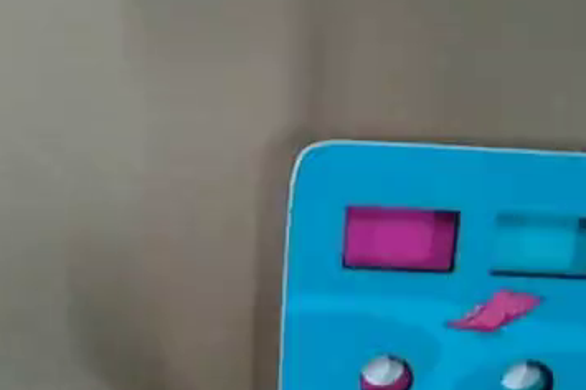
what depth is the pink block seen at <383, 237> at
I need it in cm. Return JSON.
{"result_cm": 13.6}

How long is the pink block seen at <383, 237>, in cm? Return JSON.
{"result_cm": 2.3}

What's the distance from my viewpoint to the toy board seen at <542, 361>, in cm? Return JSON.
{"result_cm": 14.2}

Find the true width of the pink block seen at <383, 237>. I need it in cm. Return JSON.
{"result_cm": 1.3}

